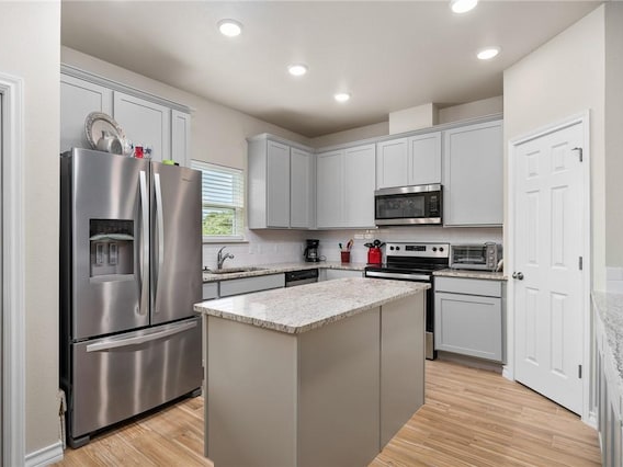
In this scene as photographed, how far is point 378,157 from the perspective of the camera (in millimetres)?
4440

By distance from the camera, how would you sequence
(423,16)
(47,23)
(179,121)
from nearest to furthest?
(47,23) < (423,16) < (179,121)

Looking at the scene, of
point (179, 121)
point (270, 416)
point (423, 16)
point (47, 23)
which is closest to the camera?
point (270, 416)

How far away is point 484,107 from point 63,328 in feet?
14.5

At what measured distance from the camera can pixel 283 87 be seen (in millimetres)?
3661

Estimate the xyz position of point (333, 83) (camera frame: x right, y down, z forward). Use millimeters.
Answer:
(224, -1512, 3600)

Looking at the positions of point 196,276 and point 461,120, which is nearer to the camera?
point 196,276

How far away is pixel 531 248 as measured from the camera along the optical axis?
303 centimetres

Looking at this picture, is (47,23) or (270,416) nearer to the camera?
(270,416)

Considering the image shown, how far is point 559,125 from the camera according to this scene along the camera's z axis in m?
2.71

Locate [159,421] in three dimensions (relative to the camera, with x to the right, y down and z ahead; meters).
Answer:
(-1.05, 1.30, 2.43)

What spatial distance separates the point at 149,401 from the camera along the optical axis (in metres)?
2.47

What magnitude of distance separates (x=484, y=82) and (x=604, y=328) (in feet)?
9.54

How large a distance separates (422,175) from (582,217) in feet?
5.82

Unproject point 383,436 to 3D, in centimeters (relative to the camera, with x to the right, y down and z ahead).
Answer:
(42, 119, 210)

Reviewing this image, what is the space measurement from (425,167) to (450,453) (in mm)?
2887

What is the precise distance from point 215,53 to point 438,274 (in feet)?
9.58

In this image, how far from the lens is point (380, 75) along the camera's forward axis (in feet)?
11.2

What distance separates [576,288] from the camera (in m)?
2.61

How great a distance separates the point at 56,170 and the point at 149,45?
142cm

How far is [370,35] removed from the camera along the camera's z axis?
8.99ft

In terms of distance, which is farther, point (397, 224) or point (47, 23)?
point (397, 224)

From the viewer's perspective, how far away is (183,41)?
2746 millimetres
